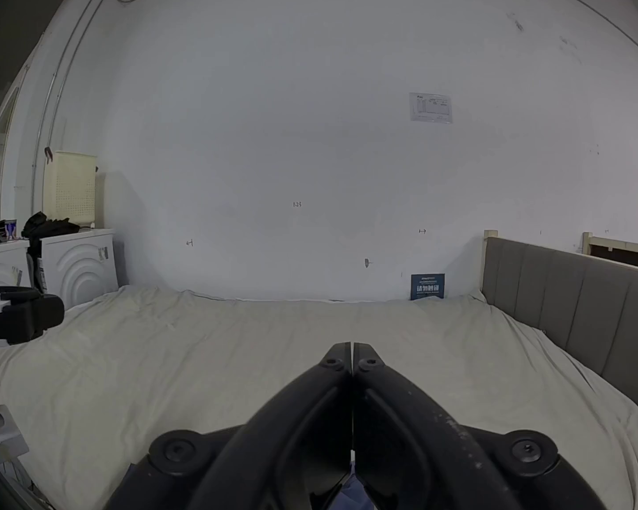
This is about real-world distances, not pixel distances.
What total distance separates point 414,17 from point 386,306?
5.348 feet

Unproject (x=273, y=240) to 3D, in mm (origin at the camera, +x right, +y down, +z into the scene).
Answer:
(-230, -71, 1259)

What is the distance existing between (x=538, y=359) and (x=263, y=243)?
1.228 meters

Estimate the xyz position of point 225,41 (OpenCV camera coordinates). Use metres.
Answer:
(-0.638, -1.278, 1.115)

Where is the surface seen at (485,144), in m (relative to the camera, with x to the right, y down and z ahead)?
(0.853, -0.573, 1.019)

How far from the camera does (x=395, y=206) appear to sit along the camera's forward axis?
3.761 ft

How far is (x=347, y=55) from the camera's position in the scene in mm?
1047

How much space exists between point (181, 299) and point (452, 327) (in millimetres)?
1210

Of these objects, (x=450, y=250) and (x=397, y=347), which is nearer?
(x=397, y=347)

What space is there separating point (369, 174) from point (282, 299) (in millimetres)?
768

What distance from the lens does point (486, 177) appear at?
1.047m

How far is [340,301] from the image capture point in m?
1.225

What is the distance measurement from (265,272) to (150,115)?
1304 millimetres

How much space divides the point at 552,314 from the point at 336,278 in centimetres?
94.4

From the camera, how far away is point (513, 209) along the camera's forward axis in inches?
41.20

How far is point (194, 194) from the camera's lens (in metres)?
1.292

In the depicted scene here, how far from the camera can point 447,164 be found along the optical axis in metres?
1.073

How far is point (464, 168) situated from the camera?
3.484ft

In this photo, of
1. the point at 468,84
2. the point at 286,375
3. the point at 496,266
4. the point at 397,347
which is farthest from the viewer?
the point at 468,84

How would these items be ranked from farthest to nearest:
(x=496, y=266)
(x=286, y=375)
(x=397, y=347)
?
(x=496, y=266), (x=397, y=347), (x=286, y=375)

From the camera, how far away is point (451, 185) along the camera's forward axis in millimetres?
1087

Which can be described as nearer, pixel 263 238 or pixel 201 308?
pixel 201 308

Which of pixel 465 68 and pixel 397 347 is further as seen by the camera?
pixel 465 68
